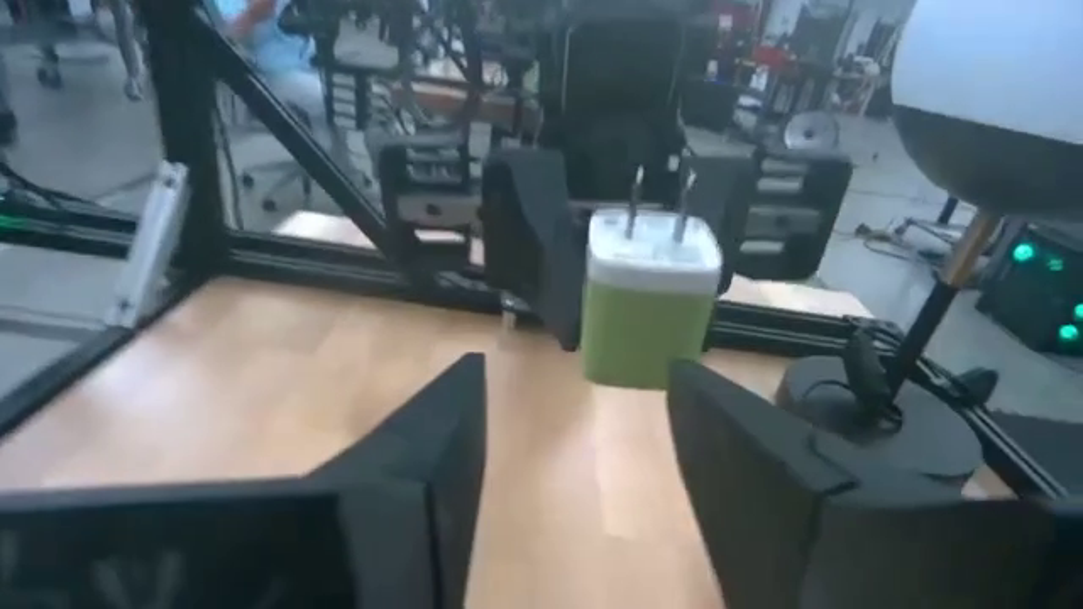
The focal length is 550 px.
Query: In this image, is the cube at (654, 315) narrower than 0.6 in?
Result: no
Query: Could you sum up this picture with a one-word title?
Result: Robotics
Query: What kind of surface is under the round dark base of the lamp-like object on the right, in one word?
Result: Wood
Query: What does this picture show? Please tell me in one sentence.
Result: Seen from between dark gripper fingers, another black gripper holds a green and white plug adapter with two metal prongs above a light wooden tabletop, with a cluttered workshop behind it.
